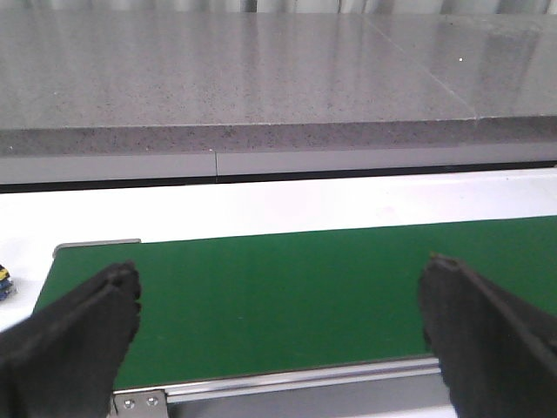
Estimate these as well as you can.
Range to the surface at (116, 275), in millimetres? Around 93mm.
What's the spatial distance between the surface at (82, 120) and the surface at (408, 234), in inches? ~17.0in
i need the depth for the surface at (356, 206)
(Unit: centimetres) The surface at (356, 206) sits about 58.7cm away.
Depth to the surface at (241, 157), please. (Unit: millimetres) That's 613mm.
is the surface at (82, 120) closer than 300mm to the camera no
